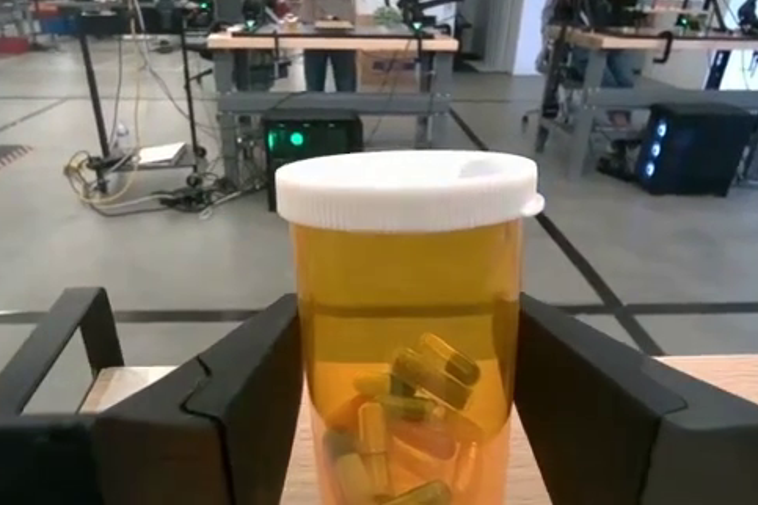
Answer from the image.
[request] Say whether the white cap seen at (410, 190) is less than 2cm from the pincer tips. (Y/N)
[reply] N
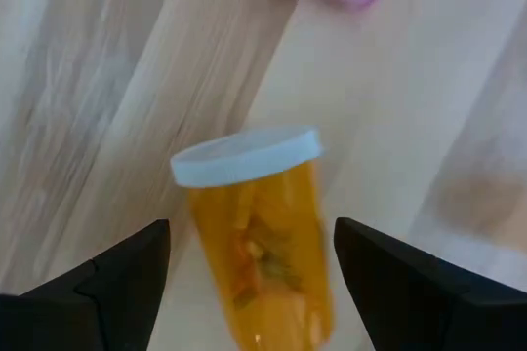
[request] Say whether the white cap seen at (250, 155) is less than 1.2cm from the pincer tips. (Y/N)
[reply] N
